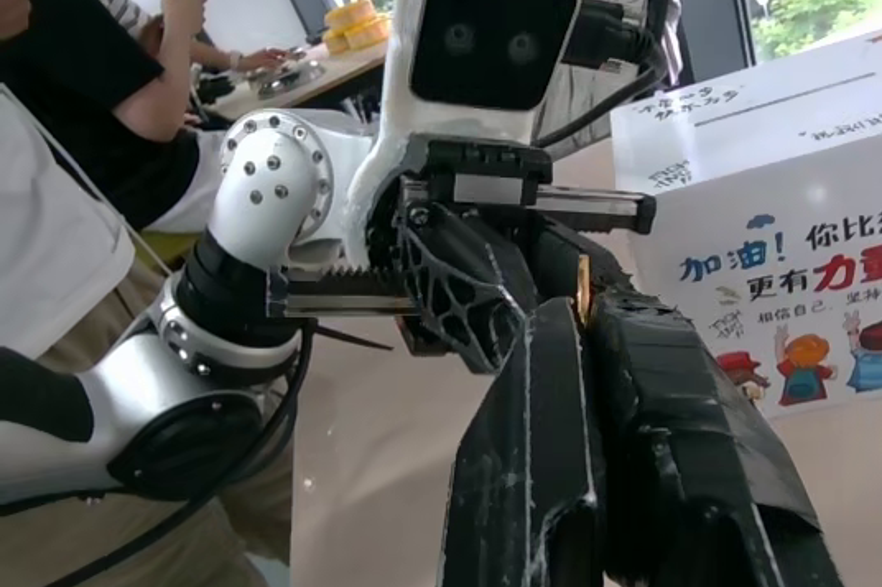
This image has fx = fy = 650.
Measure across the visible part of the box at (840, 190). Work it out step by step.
Real span ≈ 17.9 cm
Edges: (812, 51), (881, 394)
Apparent span = √((881 − 812)² + (394 − 51)²) = 350 px
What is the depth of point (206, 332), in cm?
29.1
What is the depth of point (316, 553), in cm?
37.1
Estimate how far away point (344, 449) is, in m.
0.440
